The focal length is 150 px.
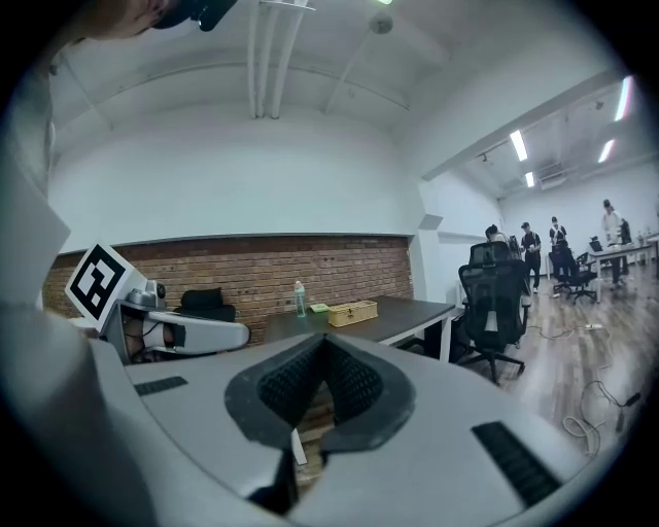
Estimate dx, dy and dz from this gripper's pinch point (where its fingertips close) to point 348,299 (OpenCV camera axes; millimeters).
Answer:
(216, 356, 1404)

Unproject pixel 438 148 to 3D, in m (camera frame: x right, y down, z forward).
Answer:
(1.281, -1.267, 1.357)

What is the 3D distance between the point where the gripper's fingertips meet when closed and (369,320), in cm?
90.7

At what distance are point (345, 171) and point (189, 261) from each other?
1.723 m

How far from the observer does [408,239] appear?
6.140 feet

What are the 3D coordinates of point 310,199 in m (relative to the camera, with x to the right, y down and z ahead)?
(-0.155, -0.534, 1.356)

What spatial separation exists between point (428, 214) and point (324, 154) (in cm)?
135.6

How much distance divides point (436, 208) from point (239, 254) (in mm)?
2242

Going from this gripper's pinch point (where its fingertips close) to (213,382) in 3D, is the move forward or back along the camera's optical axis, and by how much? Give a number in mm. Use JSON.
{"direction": "back", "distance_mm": 65}

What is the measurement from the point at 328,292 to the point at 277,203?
0.931 meters

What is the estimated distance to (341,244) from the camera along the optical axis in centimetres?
155.5

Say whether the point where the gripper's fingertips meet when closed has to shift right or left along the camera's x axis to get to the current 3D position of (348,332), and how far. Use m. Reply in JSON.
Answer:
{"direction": "right", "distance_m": 0.116}

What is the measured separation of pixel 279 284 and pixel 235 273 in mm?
390

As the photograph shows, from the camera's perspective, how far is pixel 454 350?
1289 millimetres

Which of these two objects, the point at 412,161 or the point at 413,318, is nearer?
the point at 413,318

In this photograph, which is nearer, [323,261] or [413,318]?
[413,318]

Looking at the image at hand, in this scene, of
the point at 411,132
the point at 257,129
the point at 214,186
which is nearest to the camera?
the point at 214,186

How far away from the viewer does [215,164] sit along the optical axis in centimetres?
108.6

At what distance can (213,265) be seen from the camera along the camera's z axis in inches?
44.85

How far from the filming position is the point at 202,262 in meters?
1.107

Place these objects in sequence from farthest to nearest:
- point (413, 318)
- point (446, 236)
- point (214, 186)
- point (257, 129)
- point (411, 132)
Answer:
point (446, 236) → point (411, 132) → point (257, 129) → point (214, 186) → point (413, 318)

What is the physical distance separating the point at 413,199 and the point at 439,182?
1173 mm

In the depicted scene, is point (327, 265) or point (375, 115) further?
point (375, 115)

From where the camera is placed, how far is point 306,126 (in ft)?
4.754

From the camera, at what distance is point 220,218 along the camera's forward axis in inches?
42.41

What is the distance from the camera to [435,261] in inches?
69.21

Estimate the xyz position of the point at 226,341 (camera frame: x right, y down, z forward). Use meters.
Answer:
(-0.089, 0.073, 0.113)
